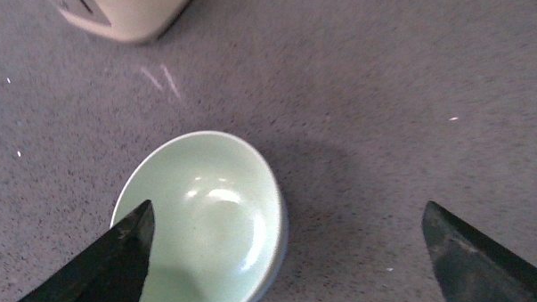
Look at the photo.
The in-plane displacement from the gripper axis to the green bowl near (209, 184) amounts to 4.4 centimeters to the left and 11.9 centimeters down.
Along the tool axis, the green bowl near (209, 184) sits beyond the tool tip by 15.9 centimeters.
